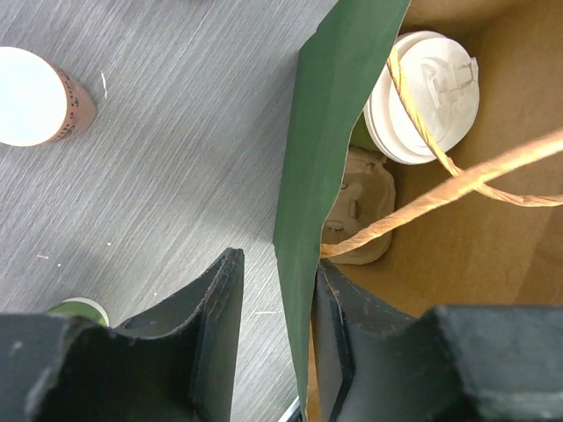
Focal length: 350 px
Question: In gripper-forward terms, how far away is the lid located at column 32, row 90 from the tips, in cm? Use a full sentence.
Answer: Along the tool axis, the lid located at column 32, row 90 sits beyond the tool tip by 14.8 cm.

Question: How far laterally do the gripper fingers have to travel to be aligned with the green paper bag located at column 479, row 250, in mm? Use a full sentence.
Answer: With respect to the gripper tips, the lateral displacement of the green paper bag located at column 479, row 250 is 135 mm right.

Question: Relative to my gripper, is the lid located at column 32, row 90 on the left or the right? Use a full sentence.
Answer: To grasp the lid located at column 32, row 90, the jaws have to slide left.

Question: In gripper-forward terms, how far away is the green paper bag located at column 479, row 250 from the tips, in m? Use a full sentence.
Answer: The axial distance from the jaws to the green paper bag located at column 479, row 250 is 0.044 m.

